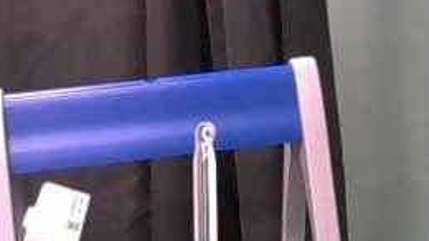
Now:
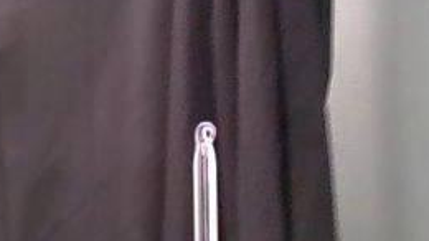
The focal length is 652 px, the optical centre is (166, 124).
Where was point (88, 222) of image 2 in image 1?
[68, 57]
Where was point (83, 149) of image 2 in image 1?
out of view
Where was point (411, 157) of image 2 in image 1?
out of view
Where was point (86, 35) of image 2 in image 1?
out of view
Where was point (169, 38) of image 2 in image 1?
out of view
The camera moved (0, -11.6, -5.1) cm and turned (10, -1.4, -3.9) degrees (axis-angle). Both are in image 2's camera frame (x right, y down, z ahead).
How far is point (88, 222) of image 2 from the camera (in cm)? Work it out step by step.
Match in image 1: (68, 57)
Lens distortion: small
Corrected for the turn = (68, 57) rotated by (-10, 1.4, 3.9) degrees = (85, 165)
Disparity in y = 165 - 222 = -57 px
Pixels from centre = 165 - 124 = 41 px
Depth = (focal length × move down - pixels from centre × move ahead) / disparity = (652 × (-11.6) - 41 × (-5.1)) / (-57) = (-7563.2 - (-209.1)) / (-57) = -7354.1 / (-57) = 129.0 cm
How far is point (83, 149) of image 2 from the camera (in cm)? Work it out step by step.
Match in image 1: out of view, so can't triangulate
Estimated depth ≈ 130.7 cm
